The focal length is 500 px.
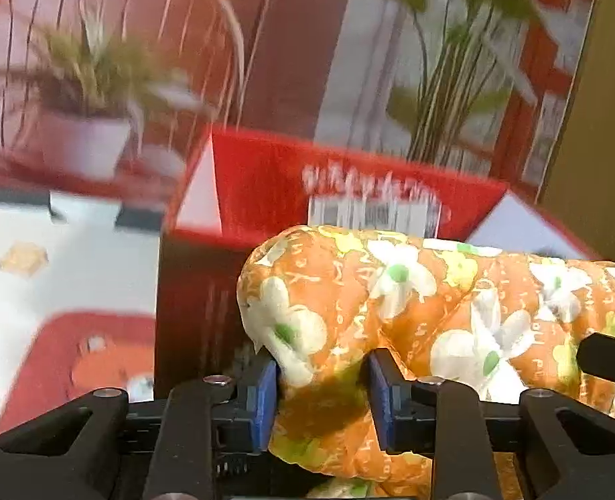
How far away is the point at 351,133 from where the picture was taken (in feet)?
2.289

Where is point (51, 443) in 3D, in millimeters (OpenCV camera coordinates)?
(-46, 35, 77)

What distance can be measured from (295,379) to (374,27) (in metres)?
0.604

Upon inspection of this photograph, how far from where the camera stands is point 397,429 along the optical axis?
0.328 ft

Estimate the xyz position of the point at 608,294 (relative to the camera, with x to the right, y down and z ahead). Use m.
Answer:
(0.127, 0.019, 0.184)

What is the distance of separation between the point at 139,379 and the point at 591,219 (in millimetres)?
739

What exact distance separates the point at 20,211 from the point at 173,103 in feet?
0.851

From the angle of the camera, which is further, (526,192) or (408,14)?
(526,192)

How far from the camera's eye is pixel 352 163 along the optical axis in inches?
17.86

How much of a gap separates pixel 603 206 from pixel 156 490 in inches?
33.25

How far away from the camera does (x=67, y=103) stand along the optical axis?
0.618 metres

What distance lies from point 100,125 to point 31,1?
8.25 inches

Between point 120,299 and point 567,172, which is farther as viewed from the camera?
point 567,172

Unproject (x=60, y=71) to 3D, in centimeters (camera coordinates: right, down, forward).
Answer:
(-33.9, -24.1, 59.5)

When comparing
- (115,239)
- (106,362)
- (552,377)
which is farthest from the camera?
(115,239)

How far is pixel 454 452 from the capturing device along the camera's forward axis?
2.92 inches

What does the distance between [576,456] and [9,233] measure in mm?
505

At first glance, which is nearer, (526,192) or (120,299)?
(120,299)

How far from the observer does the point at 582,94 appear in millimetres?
694

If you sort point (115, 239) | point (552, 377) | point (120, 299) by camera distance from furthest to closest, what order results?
point (115, 239)
point (120, 299)
point (552, 377)

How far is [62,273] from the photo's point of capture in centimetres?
40.3

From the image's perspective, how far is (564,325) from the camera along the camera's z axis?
0.601 feet

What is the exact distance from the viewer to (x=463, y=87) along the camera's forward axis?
0.682 metres
